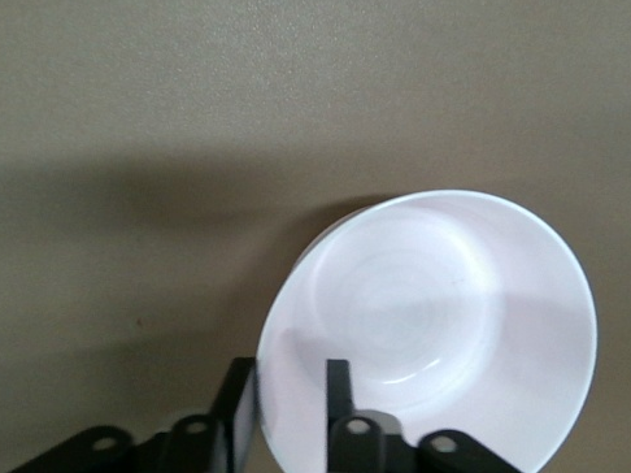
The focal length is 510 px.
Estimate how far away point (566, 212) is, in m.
0.209
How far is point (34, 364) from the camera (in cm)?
18.0
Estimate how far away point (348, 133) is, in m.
0.186
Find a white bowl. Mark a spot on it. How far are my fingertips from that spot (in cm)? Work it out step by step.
Where the fingertips would meet: pixel (290, 388), depth ~ 16.4 cm
White bowl: pixel (452, 296), depth ~ 18.5 cm
Forward = object depth - fingertip depth = 18.5 - 16.4 = 2.1 cm
Right of the fingertips ~ 5.8 cm
Down from the fingertips ~ -2.6 cm
Straight-line distance = sqrt(forward**2 + right**2 + down**2) = sqrt(2.1**2 + 5.8**2 + (-2.6)**2) = 6.7 cm
